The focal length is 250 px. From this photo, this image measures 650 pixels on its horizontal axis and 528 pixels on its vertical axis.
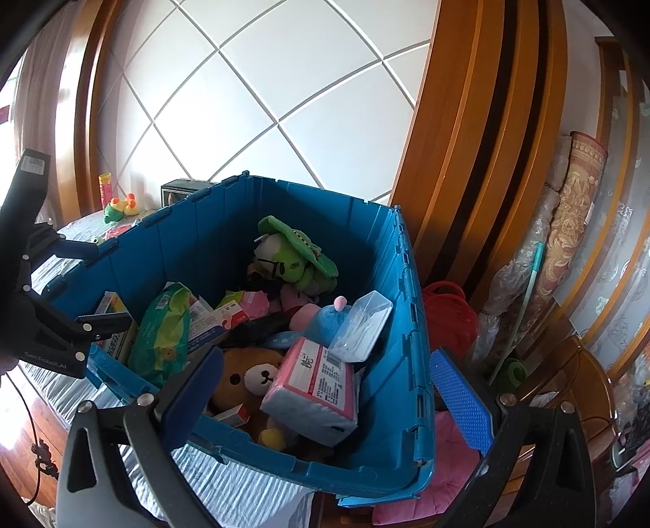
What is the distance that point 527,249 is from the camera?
2.194 feet

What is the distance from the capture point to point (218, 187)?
0.45m

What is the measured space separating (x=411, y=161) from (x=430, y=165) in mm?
58

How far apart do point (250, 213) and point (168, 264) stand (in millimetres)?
303

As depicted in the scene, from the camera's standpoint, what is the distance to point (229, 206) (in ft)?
1.68

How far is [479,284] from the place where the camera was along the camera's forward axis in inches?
30.56

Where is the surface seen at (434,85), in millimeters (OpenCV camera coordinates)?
(307, -527, 496)

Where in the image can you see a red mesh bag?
[450,317]

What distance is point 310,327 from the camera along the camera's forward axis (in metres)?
0.35

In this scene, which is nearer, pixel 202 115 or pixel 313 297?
pixel 313 297

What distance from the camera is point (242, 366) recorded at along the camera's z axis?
0.28 metres

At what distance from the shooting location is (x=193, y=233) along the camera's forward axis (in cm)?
40.6

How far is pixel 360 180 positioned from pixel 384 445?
783 mm

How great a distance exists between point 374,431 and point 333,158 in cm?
78.2

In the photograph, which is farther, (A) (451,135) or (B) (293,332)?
(A) (451,135)

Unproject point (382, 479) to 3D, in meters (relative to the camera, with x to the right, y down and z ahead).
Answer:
(0.036, 0.127, 0.113)

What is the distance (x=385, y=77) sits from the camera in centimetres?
58.9
